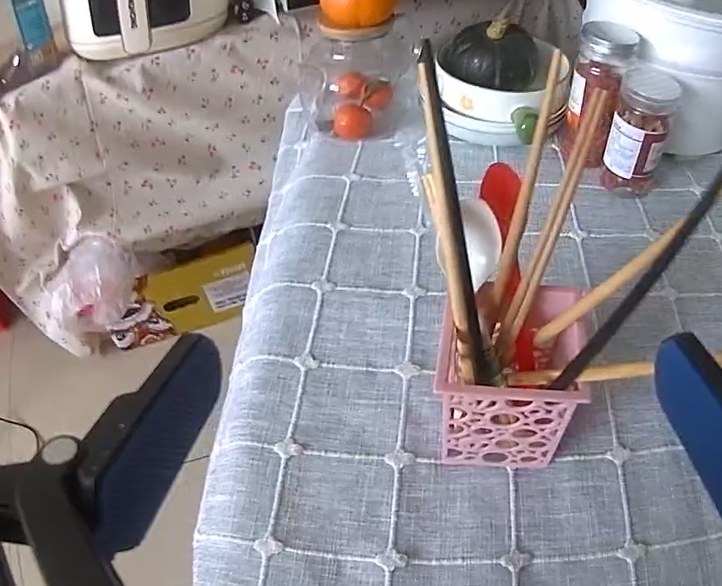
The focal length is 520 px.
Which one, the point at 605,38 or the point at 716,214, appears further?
the point at 716,214

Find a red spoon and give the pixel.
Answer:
(505, 202)

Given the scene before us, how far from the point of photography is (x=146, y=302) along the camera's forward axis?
0.711m

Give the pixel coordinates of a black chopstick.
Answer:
(451, 196)

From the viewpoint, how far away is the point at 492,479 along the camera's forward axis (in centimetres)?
30.4

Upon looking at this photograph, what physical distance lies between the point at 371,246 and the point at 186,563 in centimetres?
48.5

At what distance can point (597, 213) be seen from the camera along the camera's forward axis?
44.3cm

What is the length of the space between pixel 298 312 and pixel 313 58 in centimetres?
28.1

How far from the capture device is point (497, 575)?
0.854 ft

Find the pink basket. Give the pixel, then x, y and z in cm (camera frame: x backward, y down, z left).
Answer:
[511,398], at (-23.5, 5.1, -6.9)

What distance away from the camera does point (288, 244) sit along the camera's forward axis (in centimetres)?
44.7

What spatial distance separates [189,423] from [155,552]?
2.088ft

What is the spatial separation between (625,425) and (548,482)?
6.8cm

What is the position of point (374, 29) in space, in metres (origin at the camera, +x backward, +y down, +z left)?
(-0.464, -0.257, -0.008)

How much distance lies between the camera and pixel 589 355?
211mm

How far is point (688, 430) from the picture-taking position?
86 millimetres

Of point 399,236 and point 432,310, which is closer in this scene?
point 432,310

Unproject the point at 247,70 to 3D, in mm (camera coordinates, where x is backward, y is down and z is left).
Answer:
(-601, -272, 151)

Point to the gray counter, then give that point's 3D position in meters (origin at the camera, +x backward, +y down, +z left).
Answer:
(374, 548), at (-0.282, 0.153, -0.003)

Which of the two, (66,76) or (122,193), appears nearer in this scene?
(66,76)

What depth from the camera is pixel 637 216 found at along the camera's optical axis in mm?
434
